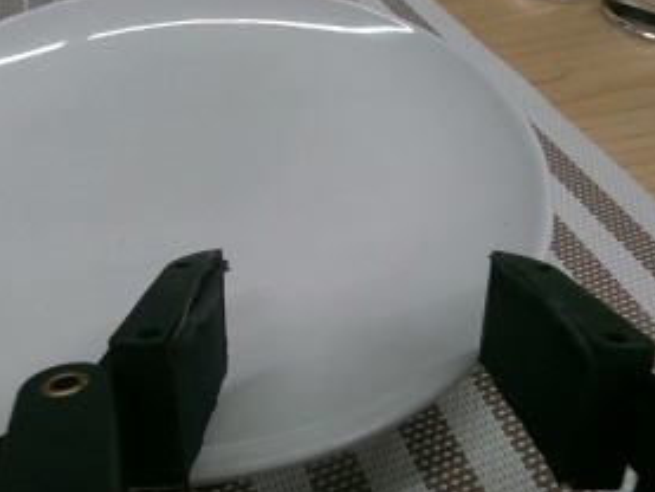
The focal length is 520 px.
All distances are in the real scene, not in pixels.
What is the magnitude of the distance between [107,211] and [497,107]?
12.8 centimetres

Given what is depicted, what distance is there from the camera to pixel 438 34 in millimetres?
239

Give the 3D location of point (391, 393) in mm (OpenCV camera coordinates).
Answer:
(13, 30, 103)

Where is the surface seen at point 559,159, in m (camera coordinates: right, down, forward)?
(0.081, -0.030, 0.184)

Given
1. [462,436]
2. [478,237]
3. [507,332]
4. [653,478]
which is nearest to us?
[653,478]

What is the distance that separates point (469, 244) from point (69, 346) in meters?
0.104

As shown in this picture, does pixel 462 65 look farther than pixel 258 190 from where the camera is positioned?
Yes

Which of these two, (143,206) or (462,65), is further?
(462,65)

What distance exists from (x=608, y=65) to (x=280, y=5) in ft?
0.475

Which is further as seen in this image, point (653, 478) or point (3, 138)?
point (3, 138)

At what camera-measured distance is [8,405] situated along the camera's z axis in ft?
0.322

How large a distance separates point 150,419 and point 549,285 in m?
0.065

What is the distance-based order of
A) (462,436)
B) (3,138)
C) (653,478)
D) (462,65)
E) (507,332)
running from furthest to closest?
(462,65) → (3,138) → (462,436) → (507,332) → (653,478)

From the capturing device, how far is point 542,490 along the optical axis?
0.359 ft

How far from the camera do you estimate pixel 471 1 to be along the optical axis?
0.264 m

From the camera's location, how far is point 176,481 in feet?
0.228

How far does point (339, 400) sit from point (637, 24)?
242 mm

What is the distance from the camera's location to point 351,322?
0.415ft

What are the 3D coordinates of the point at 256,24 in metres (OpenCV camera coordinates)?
(-0.029, -0.090, 0.210)

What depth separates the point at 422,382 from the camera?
0.345ft

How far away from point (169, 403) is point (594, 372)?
0.186 ft

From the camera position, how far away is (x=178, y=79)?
19.1cm

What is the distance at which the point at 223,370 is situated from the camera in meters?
0.099
